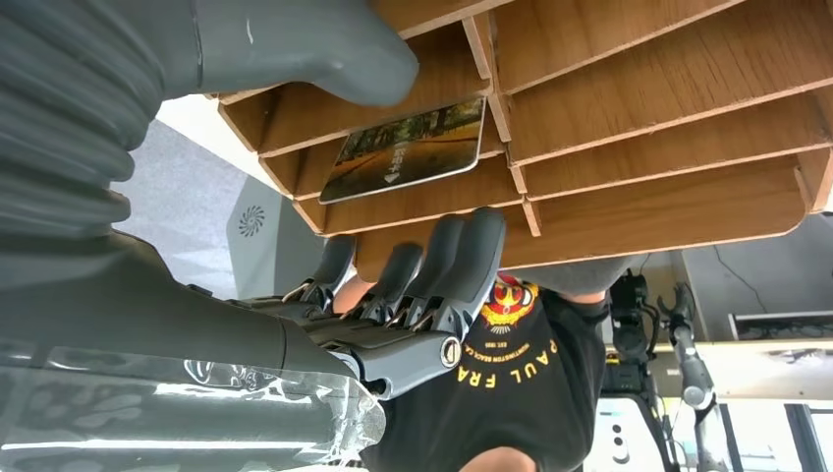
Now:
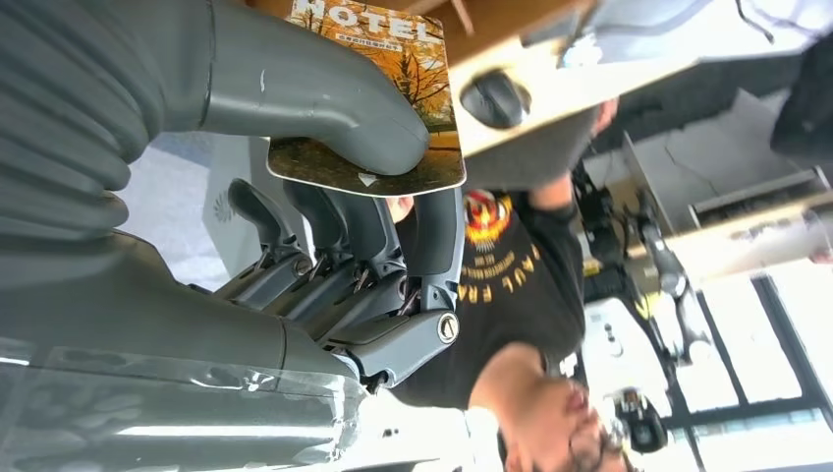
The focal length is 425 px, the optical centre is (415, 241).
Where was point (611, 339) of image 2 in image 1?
[618, 442]
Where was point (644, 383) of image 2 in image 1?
out of view
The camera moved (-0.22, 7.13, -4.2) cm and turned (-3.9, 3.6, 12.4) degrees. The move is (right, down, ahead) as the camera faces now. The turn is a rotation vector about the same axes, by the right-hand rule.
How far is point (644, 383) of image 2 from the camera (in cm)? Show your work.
Match in image 1: out of view, so can't triangulate
Estimated depth ≈ 146.6 cm
